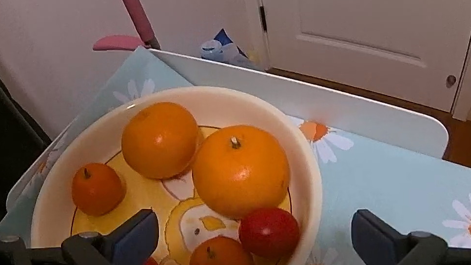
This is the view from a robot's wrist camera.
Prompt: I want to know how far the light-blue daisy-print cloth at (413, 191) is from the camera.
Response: 9.4 inches

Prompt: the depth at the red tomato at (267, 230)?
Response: 7.7 inches

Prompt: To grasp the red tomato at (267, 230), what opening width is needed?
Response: 1.3 inches

